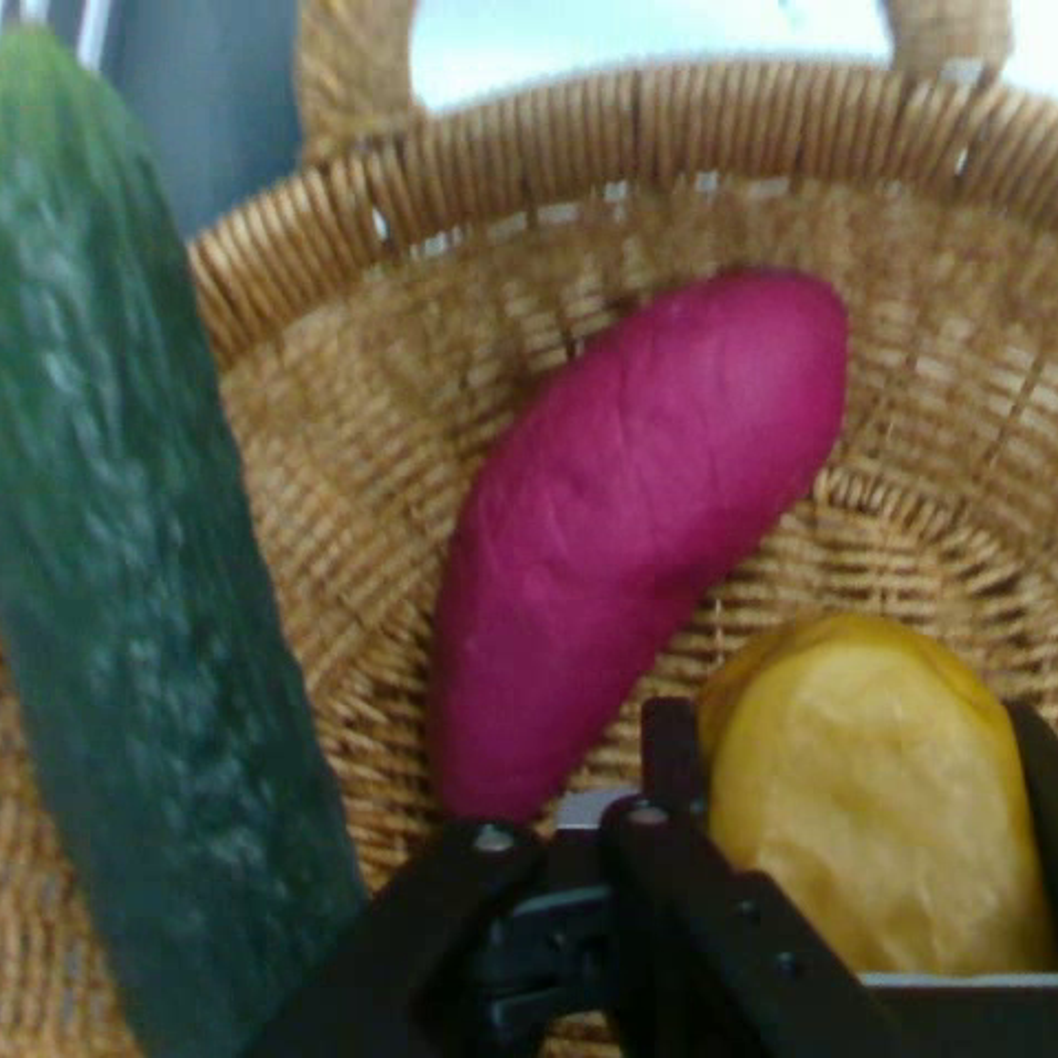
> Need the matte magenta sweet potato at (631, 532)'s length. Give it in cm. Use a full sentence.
A ruler laid along the matte magenta sweet potato at (631, 532) would read about 10.6 centimeters.
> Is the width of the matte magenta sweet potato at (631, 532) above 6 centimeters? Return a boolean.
false
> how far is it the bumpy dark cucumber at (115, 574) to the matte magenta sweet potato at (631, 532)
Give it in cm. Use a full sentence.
The bumpy dark cucumber and the matte magenta sweet potato at (631, 532) are 8.0 centimeters apart.
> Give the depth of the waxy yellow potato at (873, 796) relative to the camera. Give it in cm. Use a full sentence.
Seen from the camera, the waxy yellow potato at (873, 796) lies at a depth of 14.9 centimeters.
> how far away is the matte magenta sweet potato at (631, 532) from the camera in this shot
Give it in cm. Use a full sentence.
The matte magenta sweet potato at (631, 532) has a depth from the camera of 22.0 centimeters.
